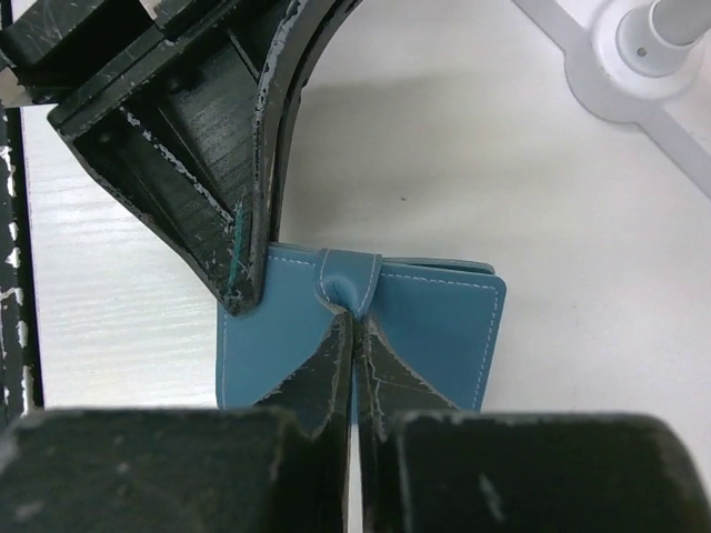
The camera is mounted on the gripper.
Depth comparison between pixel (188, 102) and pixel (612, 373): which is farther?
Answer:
Pixel (612, 373)
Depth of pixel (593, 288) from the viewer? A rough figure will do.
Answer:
About 24 centimeters
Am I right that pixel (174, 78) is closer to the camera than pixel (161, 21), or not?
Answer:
No
